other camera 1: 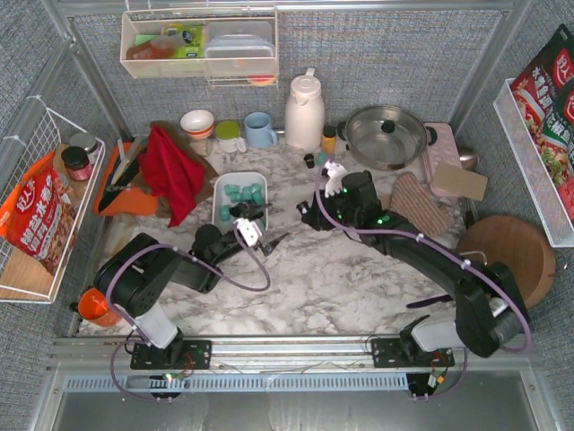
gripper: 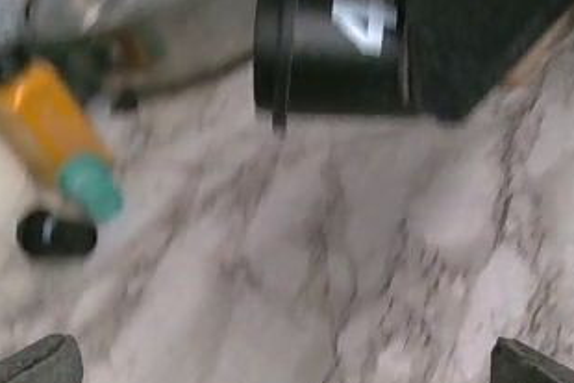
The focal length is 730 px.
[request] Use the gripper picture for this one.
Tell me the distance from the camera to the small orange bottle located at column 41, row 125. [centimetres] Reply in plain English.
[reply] The depth of the small orange bottle located at column 41, row 125 is 47.2 cm.
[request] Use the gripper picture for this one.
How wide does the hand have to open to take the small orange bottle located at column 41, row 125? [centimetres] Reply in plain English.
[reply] The small orange bottle located at column 41, row 125 is roughly 5.2 cm across.
